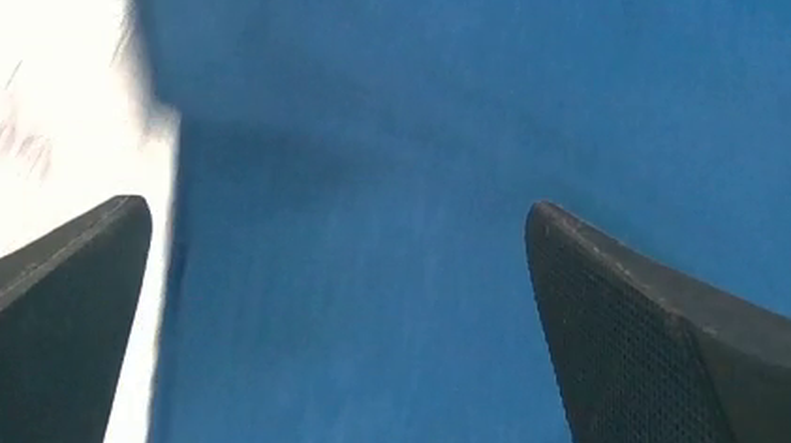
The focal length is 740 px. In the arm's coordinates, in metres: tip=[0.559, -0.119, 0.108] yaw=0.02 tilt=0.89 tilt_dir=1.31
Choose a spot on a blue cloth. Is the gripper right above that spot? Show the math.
Blue cloth: at (438, 2)
Spot straight below the gripper: (248, 175)
Error right in the picture ≈ 0.061 m
Error up in the picture ≈ 0.055 m
Picture right, in the arm's axes = (cos(yaw), sin(yaw)) = (cos(0.02), sin(0.02)) = (1.000, 0.020)
Picture up, in the arm's axes = (-sin(yaw), cos(yaw)) = (-0.020, 1.000)
Move = error right × picture right + error up × picture up = 0.061 × (1.000, 0.020) + 0.055 × (-0.020, 1.000) = (0.060, 0.056) m
Target = tip + move = (0.559, -0.119) + (0.060, 0.056) = (0.619, -0.063) m
Length of the move = √(0.060² + 0.056²) = 0.082 m
Lined up (within 0.02 m)? 0.082 ≥ 0.02, so no
